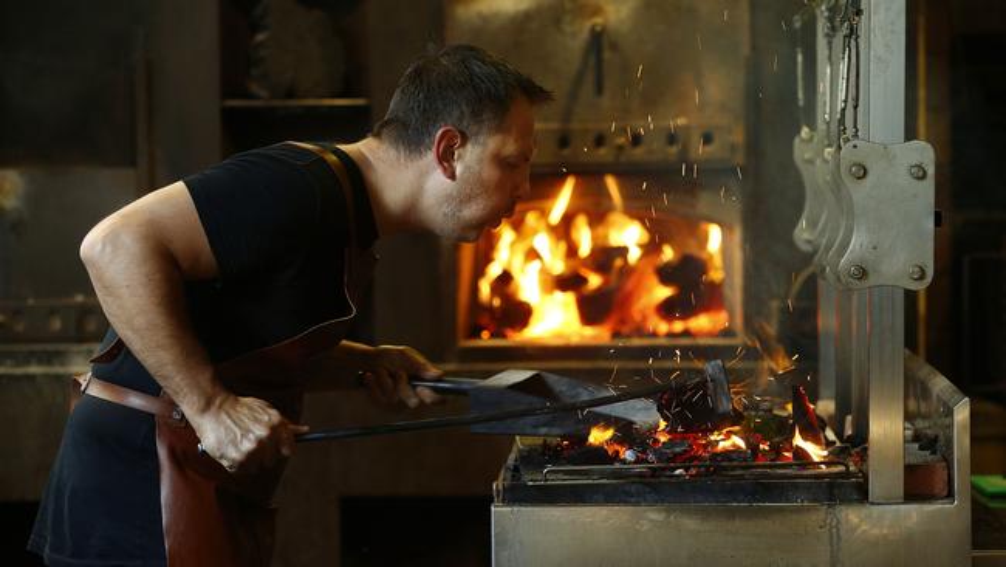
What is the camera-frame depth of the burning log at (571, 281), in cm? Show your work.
Edge pixels: (555, 279), (588, 282)
Actual span across the line of sight ≈ 14.6 cm
Span in the image = √((588 − 555)² + (282 − 279)²) = 33 px
Focal length ≈ 1270 px
Distance = focal length × actual span / span in the image = 1270 × 14.6 / 33 = 561.9 cm
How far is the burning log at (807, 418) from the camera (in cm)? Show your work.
Edge pixels: (803, 387), (811, 459)
Actual span across the line of sight ≈ 18.6 cm
Span in the image = √((811 − 803)² + (459 − 387)²) = 72 px
Distance = focal length × actual span / span in the image = 1270 × 18.6 / 72 = 328.1 cm
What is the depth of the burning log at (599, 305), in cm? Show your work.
Edge pixels: (598, 288), (598, 324)
Actual span across the line of sight ≈ 16.2 cm
Span in the image = 324 − 288 = 36 px
Distance = focal length × actual span / span in the image = 1270 × 16.2 / 36 = 571.5 cm
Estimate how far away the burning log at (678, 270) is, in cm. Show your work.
Edge pixels: (657, 272), (706, 272)
Actual span across the line of sight ≈ 22.1 cm
Span in the image = 706 − 657 = 49 px
Distance = focal length × actual span / span in the image = 1270 × 22.1 / 49 = 572.8 cm
